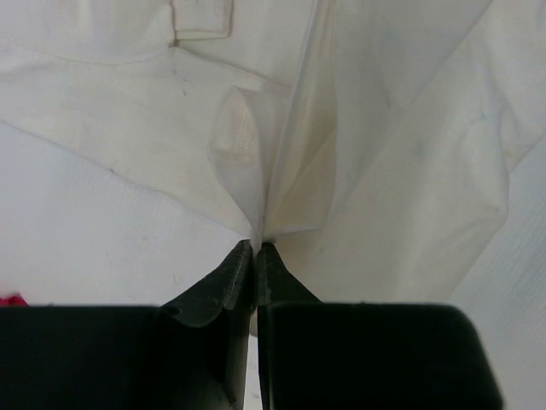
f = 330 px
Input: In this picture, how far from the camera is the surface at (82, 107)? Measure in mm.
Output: The surface at (82, 107) sits about 234 mm away.
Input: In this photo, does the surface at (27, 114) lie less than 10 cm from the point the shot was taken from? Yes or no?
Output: no
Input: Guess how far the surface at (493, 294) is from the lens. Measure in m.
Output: I'd say 0.223 m.
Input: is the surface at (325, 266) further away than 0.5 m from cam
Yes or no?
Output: no
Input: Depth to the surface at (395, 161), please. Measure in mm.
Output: Maybe 214 mm.
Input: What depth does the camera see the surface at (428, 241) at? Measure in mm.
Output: I'd say 217 mm.
